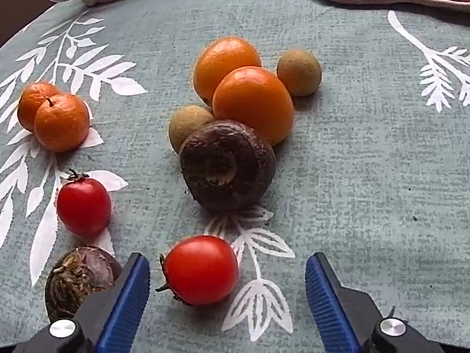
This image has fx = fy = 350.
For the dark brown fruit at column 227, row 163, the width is 41 mm.
